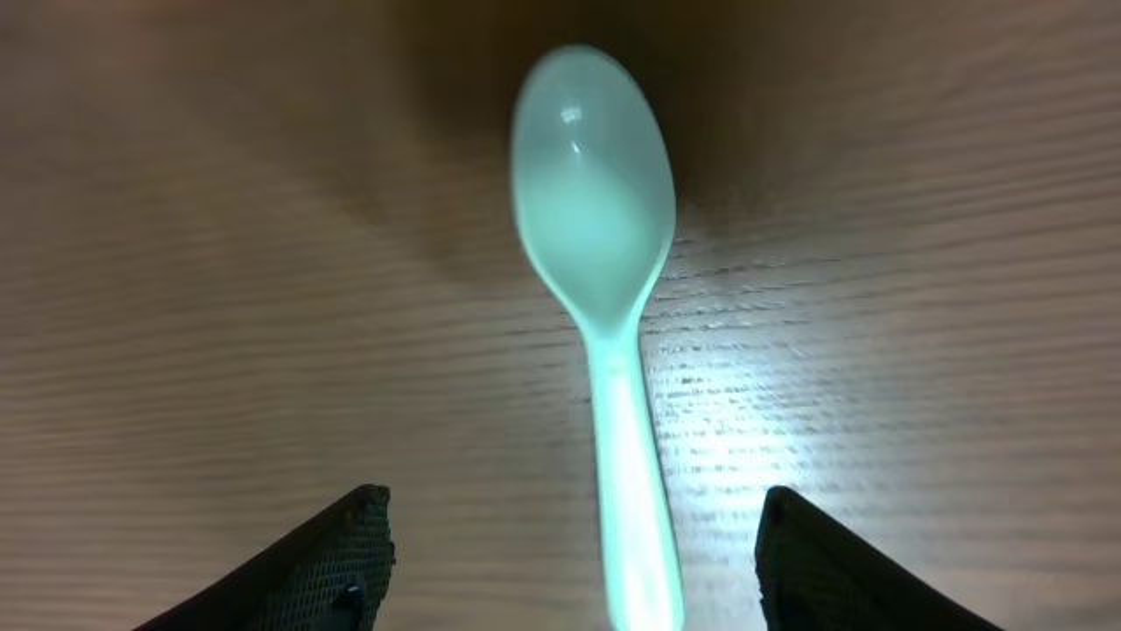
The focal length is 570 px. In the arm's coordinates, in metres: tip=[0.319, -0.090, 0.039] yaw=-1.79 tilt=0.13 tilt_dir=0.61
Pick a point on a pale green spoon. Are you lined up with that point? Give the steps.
Pale green spoon: pixel (592, 177)
Spot straight below the gripper: (581, 377)
Offset right in the image ≈ 0.003 m
Offset up in the image ≈ 0.052 m
Image right, in the arm's axes = (cos(yaw), sin(yaw)) = (cos(-1.79), sin(-1.79)) = (-0.217, -0.976)
Image up, in the arm's axes = (-sin(yaw), cos(yaw)) = (0.976, -0.217)
Move = offset right × image right + offset up × image up = 0.003 × (-0.217, -0.976) + 0.052 × (0.976, -0.217) = (0.050, -0.014) m
Goal = tip + move = (0.319, -0.090) + (0.050, -0.014) = (0.369, -0.104) m
Distance to move = √(0.050² + (-0.014)²) = 0.052 m
Lined up (within 0.02 m)? 0.052 ≥ 0.02, so no
